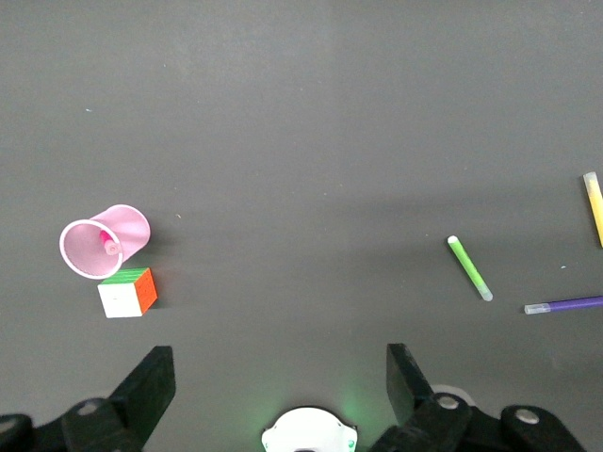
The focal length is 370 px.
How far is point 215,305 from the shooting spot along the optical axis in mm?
645

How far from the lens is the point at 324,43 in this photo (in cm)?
50.2

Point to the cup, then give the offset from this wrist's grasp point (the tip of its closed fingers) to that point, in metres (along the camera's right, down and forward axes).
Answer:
(122,230), offset (-0.254, -0.062, 0.365)

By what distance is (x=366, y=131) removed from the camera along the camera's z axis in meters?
0.536

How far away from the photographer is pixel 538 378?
0.657m

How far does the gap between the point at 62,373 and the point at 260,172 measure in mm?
570

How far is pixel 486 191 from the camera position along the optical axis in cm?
55.5

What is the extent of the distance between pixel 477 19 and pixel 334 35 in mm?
190

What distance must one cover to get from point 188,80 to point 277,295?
36.6 cm

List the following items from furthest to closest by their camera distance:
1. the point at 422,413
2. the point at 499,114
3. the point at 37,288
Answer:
the point at 37,288 > the point at 499,114 > the point at 422,413

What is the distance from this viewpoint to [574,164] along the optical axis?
0.535 m

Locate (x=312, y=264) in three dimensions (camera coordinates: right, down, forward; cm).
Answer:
(1.3, 5.7, 61.0)

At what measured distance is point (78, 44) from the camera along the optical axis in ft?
1.701

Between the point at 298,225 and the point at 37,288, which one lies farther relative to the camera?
the point at 37,288

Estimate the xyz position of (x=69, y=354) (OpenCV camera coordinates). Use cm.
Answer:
(-45.2, 23.9, 69.5)

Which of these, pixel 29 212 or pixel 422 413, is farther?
pixel 29 212

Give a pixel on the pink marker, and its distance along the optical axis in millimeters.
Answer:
(110, 247), 546 millimeters

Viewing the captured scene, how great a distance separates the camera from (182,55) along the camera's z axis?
516mm

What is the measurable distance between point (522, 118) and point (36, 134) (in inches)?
28.76
